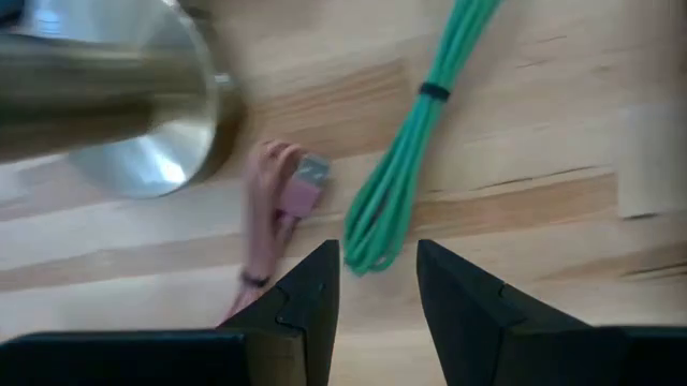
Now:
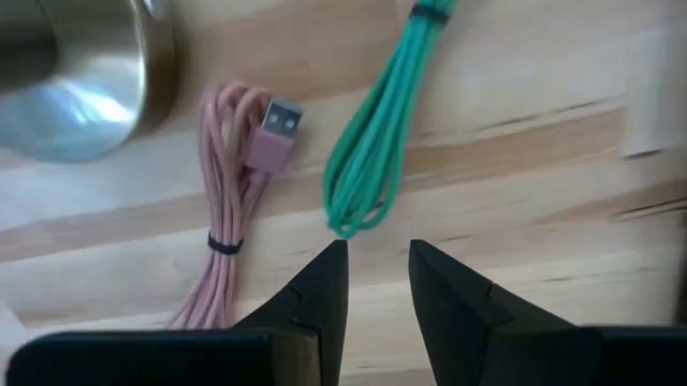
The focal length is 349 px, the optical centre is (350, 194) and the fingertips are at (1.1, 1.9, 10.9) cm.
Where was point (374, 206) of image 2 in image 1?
[385, 251]
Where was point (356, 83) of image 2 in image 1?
[376, 144]
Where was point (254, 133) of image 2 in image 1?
[289, 181]
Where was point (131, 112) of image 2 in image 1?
[195, 161]
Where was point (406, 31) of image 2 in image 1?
[414, 104]
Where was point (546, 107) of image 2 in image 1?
[542, 170]
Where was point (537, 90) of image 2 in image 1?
[532, 155]
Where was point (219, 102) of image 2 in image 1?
[263, 153]
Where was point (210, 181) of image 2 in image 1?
[247, 221]
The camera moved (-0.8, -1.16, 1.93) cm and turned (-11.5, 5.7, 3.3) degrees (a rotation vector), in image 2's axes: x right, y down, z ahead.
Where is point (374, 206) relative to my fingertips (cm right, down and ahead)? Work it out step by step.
Match in image 1: (385, 251)
Lens distortion: small
Without the rotation = (385, 251) rotated by (11.5, -5.7, -3.3) degrees = (351, 179)
Parallax in y = 179 - 206 = -27 px
Pixels from centre = 179 - 194 = -15 px
Depth = (focal length * move down - pixels from centre * move ahead) / parallax = (349 * (-1.16) - (-15) * 1.93) / (-27) = (-404.84 - (-28.95)) / (-27) = -375.89 / (-27) = 13.9 cm
Right of the camera = (x - centre x) * depth / focal length = (374 - 350) * 13.9 / 349 = 1.0 cm
Down from the camera = (y - centre y) * depth / focal length = (206 - 194) * 13.9 / 349 = 0.5 cm
From the fingertips = (right, down, depth) - fingertips = (1.0, 0.5, 13.9) - (1.1, 1.9, 10.9) = (-0.1, -1.4, 3.0) cm
Between the fingers? no
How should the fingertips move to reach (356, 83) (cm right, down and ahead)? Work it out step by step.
Match in image 1: (376, 144)
Lens distortion: small
Without the rotation = (376, 144) rotated by (11.5, -5.7, -3.3) degrees = (336, 69)
Parallax in x = 336 - 356 = -20 px
Pixels from centre = 336 - 350 = -14 px
Depth = (focal length * move right - pixels from centre * move ahead) / parallax = (349 * (-0.8) - (-14) * 1.93) / (-20) = (-279.2 - (-27.02)) / (-20) = -252.18 / (-20) = 12.6 cm
Right of the camera = (x - centre x) * depth / focal length = (356 - 350) * 12.6 / 349 = 0.2 cm
Down from the camera = (y - centre y) * depth / focal length = (83 - 194) * 12.6 / 349 = -4.0 cm
From the fingertips = (right, down, depth) - fingertips = (0.2, -4.0, 12.6) - (1.1, 1.9, 10.9) = (-0.9, -5.9, 1.7) cm
Between the fingers? no
